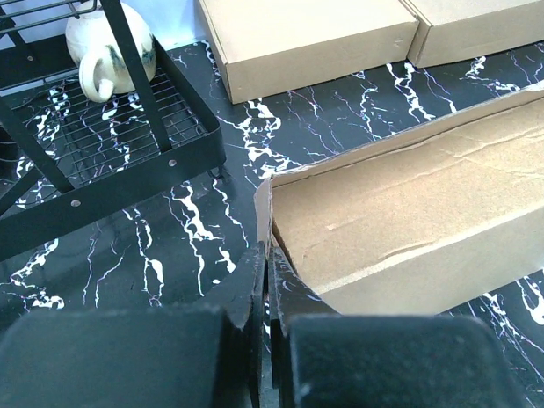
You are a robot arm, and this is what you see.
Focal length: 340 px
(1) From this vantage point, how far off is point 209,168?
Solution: 37.7 cm
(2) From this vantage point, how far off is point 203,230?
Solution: 36.6 cm
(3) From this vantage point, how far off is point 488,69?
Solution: 47.8 cm
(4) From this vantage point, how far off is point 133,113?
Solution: 45.7 cm
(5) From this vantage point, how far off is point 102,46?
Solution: 39.7 cm
